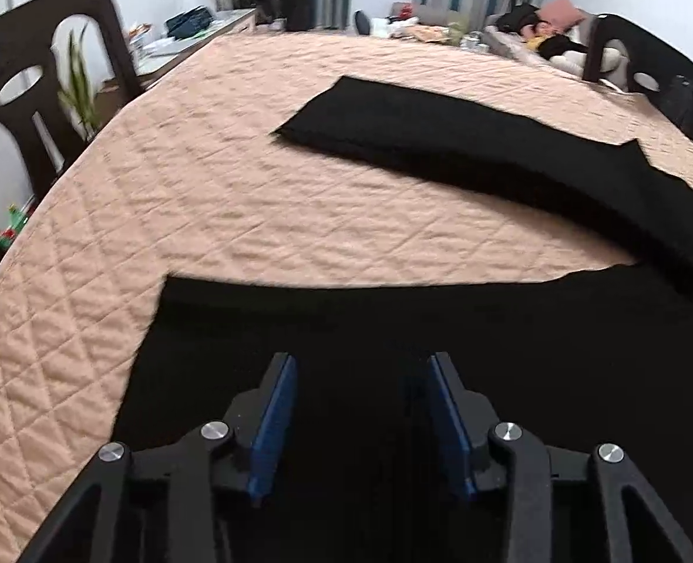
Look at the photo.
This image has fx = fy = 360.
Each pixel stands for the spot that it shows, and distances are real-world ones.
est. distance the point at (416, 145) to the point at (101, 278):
23 cm
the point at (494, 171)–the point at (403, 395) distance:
17 cm
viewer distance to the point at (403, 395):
14 cm
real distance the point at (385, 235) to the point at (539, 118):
31 cm
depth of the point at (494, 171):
23 cm
